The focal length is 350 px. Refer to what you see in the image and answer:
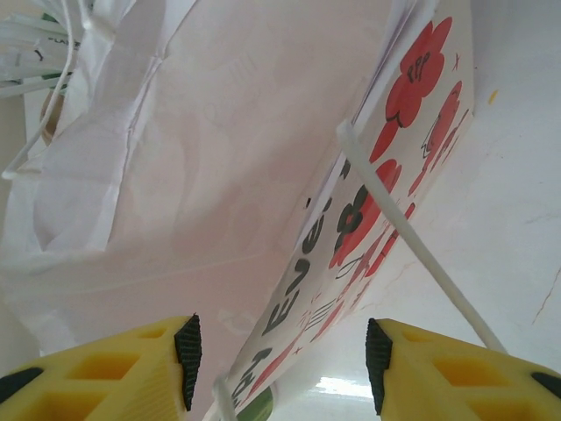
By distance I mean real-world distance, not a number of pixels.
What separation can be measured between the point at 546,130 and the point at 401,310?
19.0 centimetres

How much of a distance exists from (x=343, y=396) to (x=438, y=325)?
0.407 feet

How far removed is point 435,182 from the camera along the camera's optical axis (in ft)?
1.00

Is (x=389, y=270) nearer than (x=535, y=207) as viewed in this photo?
No

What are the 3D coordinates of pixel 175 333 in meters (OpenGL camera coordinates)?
(-0.024, -0.028, -0.078)

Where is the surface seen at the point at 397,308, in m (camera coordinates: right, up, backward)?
(0.111, -0.092, -0.322)

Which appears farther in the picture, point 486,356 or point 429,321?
point 429,321

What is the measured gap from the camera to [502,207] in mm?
280

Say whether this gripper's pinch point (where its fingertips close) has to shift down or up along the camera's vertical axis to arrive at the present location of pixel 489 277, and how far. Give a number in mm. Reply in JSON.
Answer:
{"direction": "down", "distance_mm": 22}

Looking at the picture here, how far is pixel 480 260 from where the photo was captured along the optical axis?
28.8cm

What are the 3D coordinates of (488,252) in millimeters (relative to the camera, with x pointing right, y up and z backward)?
(175, -35, -285)

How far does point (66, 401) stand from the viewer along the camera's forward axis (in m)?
0.06

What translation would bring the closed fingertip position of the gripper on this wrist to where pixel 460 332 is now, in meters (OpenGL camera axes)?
(0.156, -0.072, -0.202)

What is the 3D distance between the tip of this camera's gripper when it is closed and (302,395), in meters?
0.33

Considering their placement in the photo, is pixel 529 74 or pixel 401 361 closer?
pixel 401 361

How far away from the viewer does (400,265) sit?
0.32 meters

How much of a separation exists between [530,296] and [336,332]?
0.568 ft

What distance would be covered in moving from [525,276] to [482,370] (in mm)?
260

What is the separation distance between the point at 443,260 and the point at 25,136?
2.820 ft

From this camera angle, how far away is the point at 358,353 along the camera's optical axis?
341 millimetres

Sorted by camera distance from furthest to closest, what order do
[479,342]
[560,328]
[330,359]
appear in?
[330,359]
[479,342]
[560,328]

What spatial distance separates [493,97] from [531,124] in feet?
0.12

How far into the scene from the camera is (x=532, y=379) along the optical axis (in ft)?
0.20

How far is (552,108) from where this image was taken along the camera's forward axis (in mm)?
264

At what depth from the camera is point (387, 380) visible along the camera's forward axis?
3.05 inches

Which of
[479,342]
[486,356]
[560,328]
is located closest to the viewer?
[486,356]

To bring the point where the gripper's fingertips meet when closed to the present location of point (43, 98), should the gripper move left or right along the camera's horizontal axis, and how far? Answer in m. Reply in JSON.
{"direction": "left", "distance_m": 0.450}
